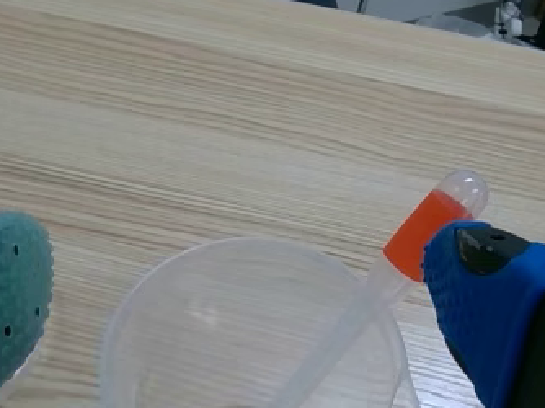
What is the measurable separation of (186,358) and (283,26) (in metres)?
0.271

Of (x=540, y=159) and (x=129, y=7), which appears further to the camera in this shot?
(x=129, y=7)

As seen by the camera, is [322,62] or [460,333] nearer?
[460,333]

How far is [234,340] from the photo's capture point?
0.714 feet

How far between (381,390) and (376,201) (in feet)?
0.544

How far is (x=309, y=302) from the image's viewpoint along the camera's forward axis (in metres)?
0.193

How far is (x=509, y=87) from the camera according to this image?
1.322 ft

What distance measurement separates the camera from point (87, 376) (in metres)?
0.250

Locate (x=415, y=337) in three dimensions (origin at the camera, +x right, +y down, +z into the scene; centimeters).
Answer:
(6.2, 5.8, 27.2)

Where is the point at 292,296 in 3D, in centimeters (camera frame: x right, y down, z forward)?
(0.6, 2.8, 19.2)

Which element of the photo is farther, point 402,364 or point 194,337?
point 194,337

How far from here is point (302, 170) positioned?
337mm

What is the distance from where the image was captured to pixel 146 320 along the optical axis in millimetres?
175

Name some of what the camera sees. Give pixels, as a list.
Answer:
- clear plastic beaker [255, 405]
- dropper [341, 337]

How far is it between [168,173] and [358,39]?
0.567ft

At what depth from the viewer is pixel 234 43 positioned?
41.0 cm

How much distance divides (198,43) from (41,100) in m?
0.104

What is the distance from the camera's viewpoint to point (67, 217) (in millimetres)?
303
